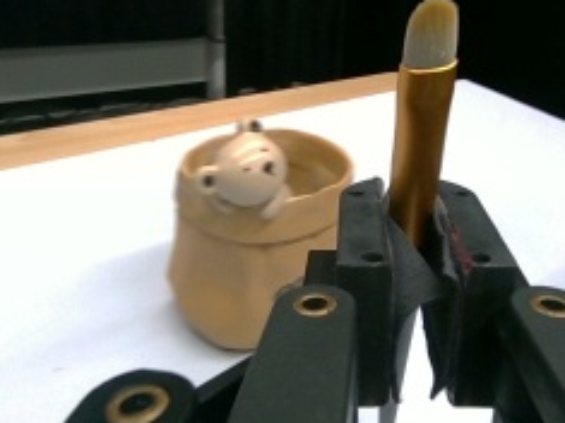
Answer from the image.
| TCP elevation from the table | 12.4 cm |
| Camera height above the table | 18.7 cm |
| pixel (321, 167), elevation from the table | 6.5 cm |
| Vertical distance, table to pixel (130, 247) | 0.0 cm |
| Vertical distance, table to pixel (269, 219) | 7.2 cm |
